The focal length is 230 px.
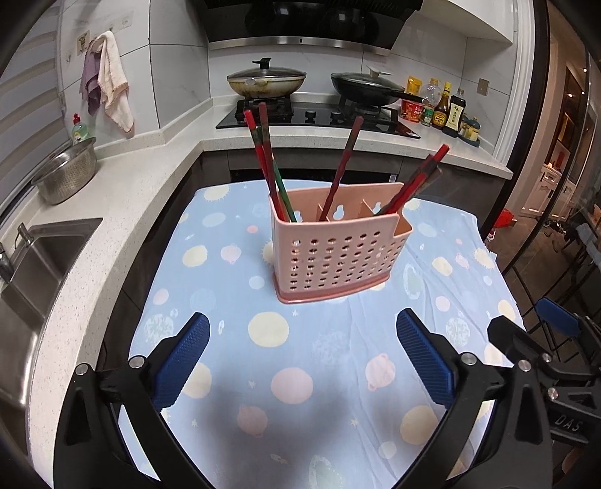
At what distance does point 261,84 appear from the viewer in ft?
2.190

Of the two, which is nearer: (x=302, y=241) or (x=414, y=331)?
(x=414, y=331)

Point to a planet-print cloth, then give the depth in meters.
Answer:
[300,376], 0.246 meters

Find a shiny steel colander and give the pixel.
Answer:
(65,176)

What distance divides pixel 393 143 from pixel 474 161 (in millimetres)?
393

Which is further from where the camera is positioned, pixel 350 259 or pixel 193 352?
pixel 350 259

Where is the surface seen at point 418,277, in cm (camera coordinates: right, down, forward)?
(20.2, 5.8, 36.1)

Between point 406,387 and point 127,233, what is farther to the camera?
point 127,233

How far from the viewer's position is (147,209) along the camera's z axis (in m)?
0.369

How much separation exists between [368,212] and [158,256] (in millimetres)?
410

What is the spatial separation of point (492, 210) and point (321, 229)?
3.905ft

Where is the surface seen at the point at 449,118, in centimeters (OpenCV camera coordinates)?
(74.3, -62.7, 85.6)

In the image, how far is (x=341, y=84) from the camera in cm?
76.3

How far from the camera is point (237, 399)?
0.716 ft

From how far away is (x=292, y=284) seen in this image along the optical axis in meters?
0.294

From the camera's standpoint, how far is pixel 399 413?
208 mm

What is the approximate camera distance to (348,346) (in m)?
0.276

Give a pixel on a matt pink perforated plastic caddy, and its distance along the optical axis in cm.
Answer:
[338, 256], 26.7 cm

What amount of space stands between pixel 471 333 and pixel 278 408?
12.30 inches

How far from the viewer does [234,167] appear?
0.713 meters
